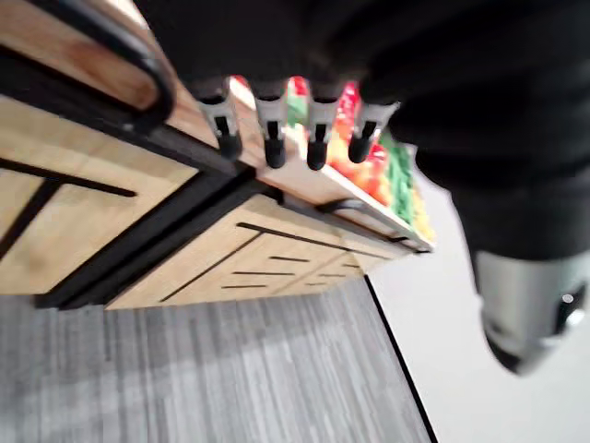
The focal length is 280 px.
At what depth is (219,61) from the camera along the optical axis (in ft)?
0.272

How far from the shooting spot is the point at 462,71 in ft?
0.221

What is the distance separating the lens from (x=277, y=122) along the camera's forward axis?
14.8 cm

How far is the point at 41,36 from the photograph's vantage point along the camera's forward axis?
121 millimetres

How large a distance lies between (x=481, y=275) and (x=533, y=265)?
0.033 m

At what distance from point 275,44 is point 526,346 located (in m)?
0.233

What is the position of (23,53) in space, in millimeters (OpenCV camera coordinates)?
(-130, -81, 126)

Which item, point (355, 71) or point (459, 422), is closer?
point (355, 71)

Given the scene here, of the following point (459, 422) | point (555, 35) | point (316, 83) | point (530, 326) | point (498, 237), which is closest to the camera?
point (555, 35)

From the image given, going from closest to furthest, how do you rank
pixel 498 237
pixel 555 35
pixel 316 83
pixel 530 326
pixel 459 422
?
pixel 555 35
pixel 316 83
pixel 498 237
pixel 530 326
pixel 459 422

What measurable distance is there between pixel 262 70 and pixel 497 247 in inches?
5.36

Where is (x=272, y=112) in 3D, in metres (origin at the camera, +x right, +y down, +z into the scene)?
(-0.016, -0.058, 0.139)

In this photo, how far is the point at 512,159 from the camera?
0.095 meters

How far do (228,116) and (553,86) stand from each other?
0.115 metres

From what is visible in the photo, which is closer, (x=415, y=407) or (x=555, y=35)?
(x=555, y=35)

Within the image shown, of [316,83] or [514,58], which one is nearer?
[514,58]

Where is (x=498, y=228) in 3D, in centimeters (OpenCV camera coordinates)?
(8.9, 0.0, 12.8)

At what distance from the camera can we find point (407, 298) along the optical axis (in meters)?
1.742

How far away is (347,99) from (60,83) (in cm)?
33.7

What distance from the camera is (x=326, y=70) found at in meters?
0.081

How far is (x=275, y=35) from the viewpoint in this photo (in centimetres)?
7.3

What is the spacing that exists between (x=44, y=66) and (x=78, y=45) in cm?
2.3

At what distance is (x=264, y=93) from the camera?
119 mm
